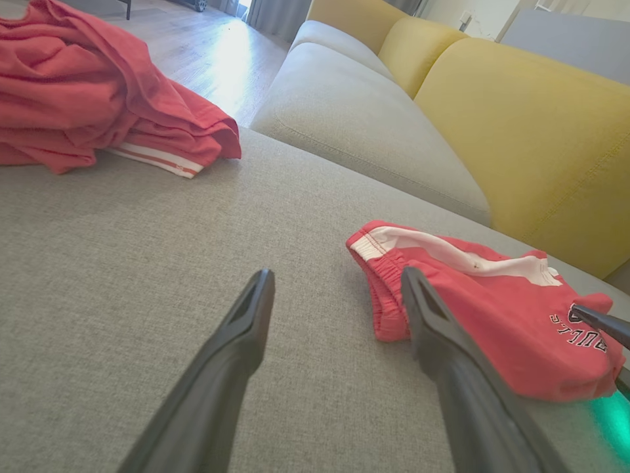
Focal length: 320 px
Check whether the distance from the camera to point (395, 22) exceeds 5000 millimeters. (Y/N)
N
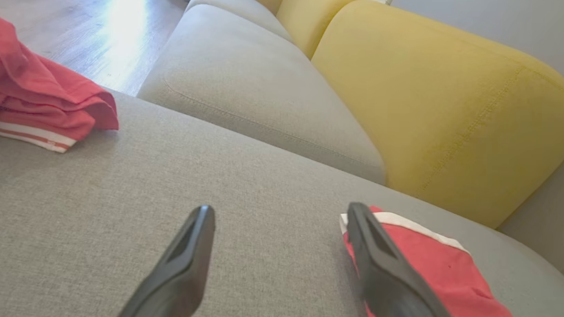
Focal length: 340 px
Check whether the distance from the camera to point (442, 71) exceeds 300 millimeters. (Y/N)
Y
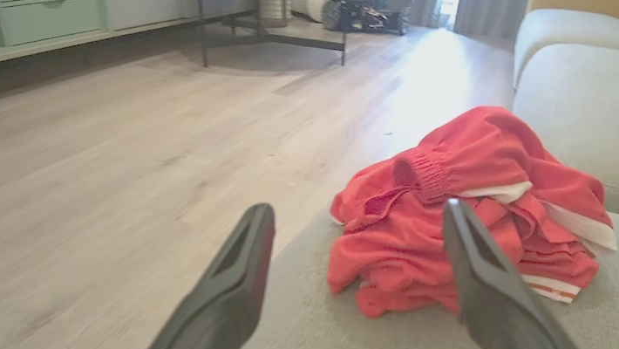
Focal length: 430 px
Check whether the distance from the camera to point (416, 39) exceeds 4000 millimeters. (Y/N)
N
